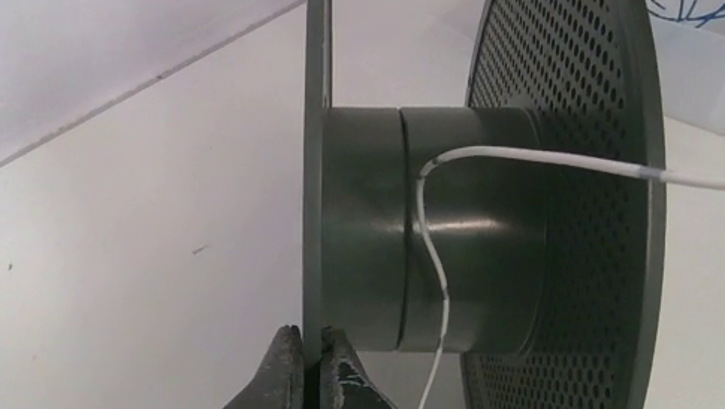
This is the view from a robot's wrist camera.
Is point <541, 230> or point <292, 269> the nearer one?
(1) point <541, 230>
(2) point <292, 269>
1

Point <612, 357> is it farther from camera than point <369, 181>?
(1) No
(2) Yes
1

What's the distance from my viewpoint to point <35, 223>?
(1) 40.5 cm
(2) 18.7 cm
1

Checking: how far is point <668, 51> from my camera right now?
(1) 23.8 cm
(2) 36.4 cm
2

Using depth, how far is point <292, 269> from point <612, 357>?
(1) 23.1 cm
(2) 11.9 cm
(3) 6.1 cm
1

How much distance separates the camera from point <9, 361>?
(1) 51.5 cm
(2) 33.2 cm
2

